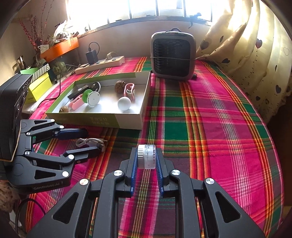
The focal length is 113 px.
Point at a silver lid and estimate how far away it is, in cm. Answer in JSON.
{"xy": [146, 155], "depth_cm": 10.6}
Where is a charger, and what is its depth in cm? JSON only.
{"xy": [91, 57], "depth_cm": 41.3}
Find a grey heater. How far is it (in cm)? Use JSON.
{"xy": [173, 54], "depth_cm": 22.8}
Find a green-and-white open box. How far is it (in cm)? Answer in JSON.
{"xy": [127, 120], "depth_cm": 16.6}
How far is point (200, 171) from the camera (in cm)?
12.3
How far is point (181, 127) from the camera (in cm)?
17.6
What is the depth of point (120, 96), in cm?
24.7
